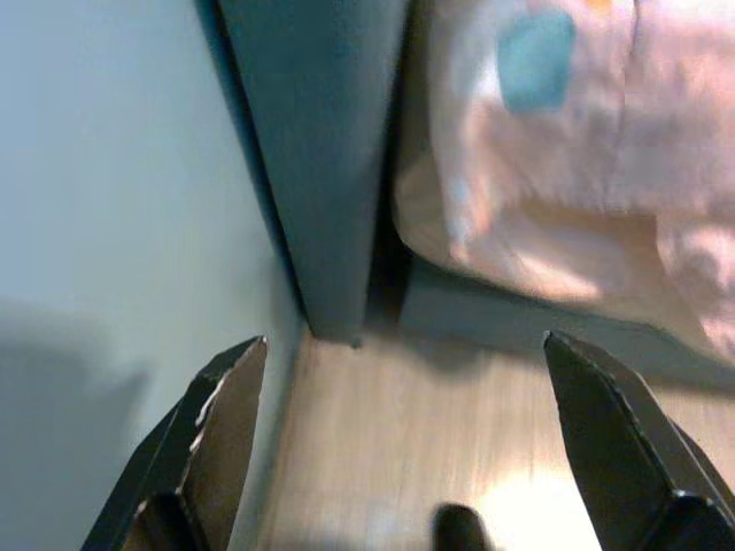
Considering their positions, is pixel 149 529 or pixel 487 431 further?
pixel 487 431

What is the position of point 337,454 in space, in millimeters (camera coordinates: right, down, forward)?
(-49, 268, 698)

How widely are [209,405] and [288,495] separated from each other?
665 millimetres

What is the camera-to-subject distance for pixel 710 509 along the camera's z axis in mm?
64

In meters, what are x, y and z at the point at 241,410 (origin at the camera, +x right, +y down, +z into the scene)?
(-0.026, 0.028, 0.095)

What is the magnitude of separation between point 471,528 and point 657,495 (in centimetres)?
64.9

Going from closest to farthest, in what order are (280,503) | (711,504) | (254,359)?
(711,504) → (254,359) → (280,503)

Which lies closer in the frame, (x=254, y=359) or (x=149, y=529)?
(x=149, y=529)

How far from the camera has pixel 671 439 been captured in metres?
0.07

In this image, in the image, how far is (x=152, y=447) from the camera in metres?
0.07

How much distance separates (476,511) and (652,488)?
67.9cm

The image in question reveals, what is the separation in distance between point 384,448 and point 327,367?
15.2 centimetres

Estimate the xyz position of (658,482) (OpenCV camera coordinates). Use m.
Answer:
(0.043, 0.031, 0.069)

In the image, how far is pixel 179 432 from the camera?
0.07m

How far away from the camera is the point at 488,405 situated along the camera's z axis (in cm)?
73.2

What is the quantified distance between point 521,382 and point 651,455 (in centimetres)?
72.0

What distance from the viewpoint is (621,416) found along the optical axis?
0.260 ft

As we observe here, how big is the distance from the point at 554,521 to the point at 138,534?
2.413 ft

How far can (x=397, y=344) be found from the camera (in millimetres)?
776

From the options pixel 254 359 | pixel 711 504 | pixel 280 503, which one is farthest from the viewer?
pixel 280 503

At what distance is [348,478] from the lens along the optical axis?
2.244 ft

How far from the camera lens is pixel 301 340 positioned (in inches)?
27.40
